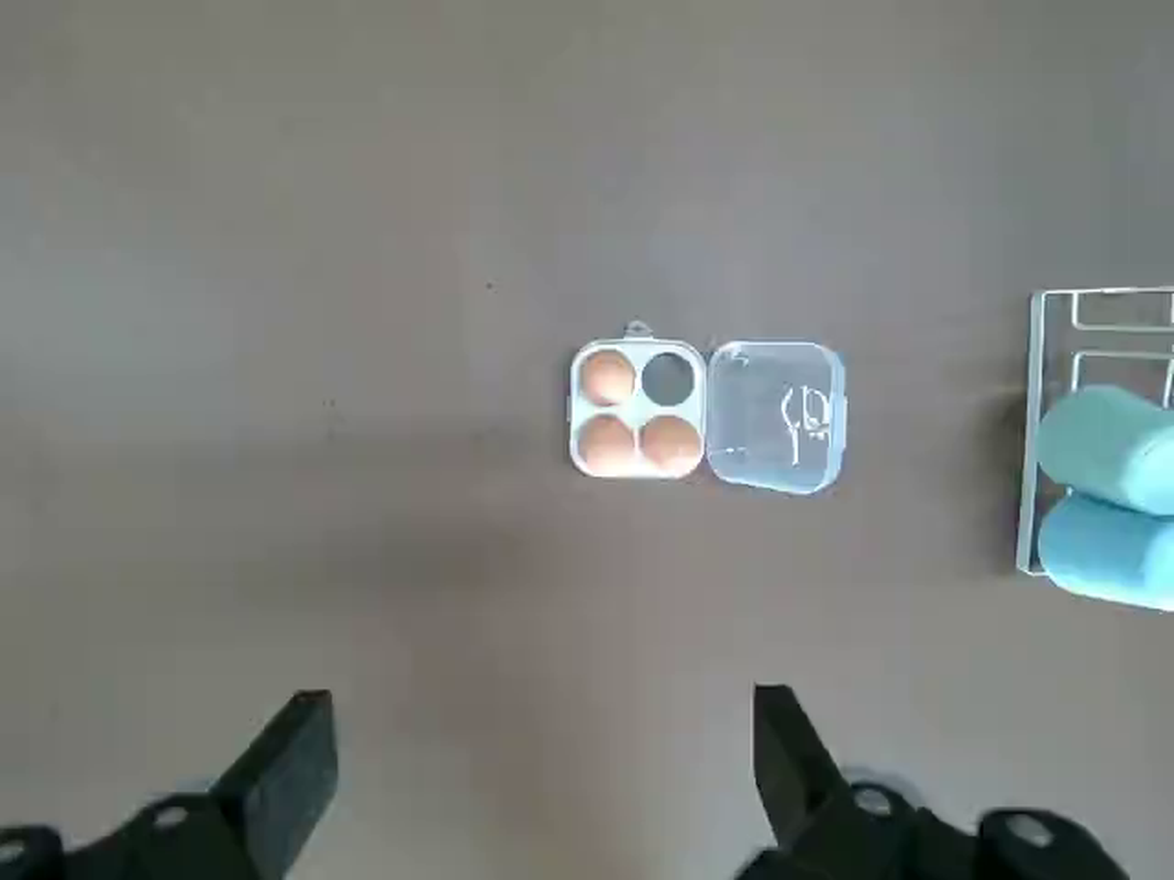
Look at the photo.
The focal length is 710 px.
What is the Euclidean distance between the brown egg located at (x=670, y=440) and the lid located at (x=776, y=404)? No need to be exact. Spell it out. Eight centimetres.
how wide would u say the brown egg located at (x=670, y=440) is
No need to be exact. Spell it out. Five centimetres.
